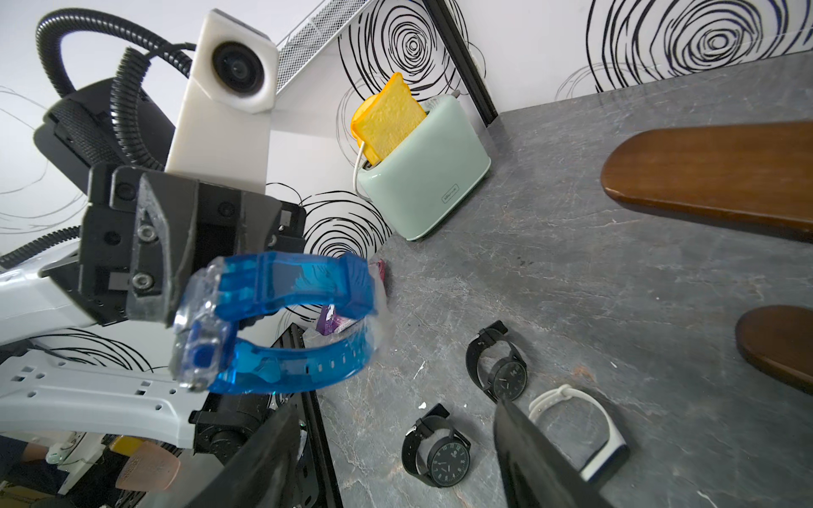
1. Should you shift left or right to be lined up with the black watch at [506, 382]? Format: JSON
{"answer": "right"}
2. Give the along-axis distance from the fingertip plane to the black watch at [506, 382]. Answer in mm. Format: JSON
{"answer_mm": 130}
